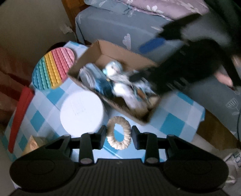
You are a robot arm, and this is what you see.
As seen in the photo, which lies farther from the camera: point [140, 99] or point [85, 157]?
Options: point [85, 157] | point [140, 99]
point [140, 99]
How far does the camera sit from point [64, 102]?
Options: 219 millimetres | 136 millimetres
219 millimetres
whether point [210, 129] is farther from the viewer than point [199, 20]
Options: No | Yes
Yes
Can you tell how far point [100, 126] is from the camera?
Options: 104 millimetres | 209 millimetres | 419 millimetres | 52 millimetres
209 millimetres
